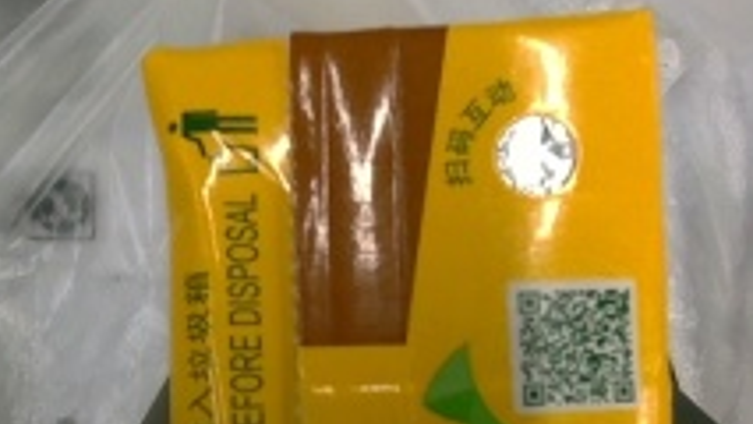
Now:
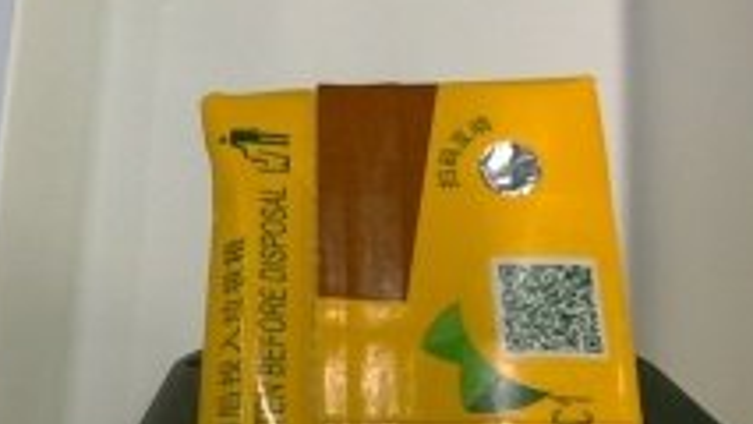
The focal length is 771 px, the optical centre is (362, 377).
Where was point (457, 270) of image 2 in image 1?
moved
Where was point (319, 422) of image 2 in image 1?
moved
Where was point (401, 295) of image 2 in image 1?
moved
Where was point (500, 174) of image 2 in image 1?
moved
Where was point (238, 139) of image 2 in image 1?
moved
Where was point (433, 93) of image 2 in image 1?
moved
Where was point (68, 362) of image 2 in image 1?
out of view
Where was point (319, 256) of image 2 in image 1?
moved
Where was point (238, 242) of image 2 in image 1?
moved
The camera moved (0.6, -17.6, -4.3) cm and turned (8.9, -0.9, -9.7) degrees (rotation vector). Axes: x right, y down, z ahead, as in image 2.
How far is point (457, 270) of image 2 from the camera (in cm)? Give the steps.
In image 1: it moved, so can't triangulate
Depth ≈ 7.9 cm
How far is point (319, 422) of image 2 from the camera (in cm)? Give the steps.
In image 1: it moved, so can't triangulate
Depth ≈ 7.6 cm
